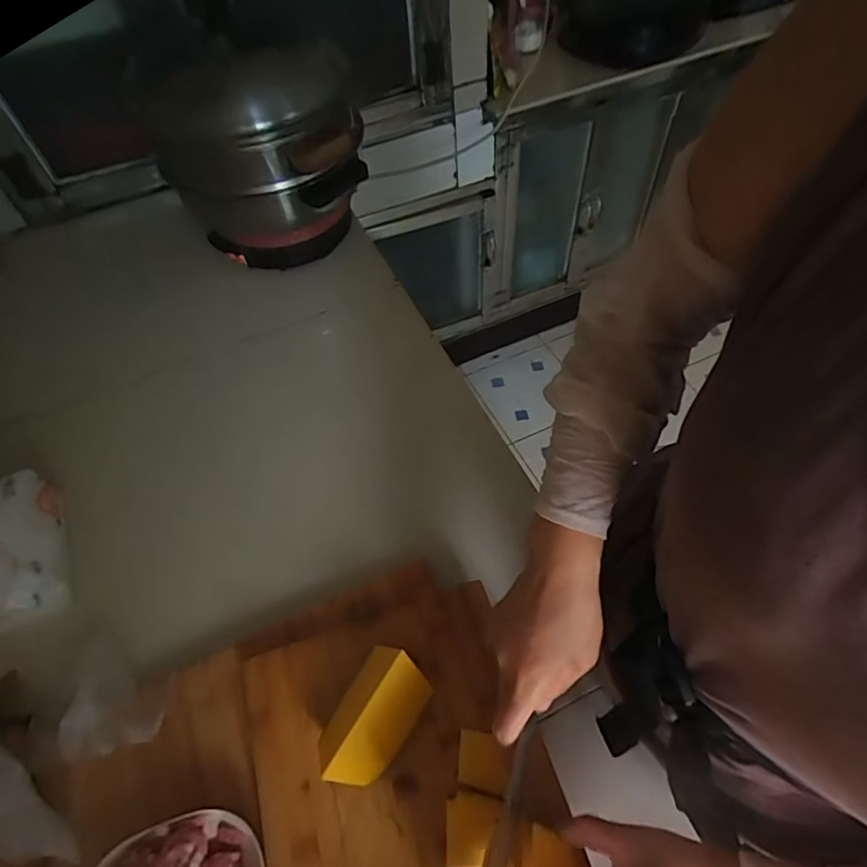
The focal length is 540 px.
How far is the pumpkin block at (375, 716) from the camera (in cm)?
44.2
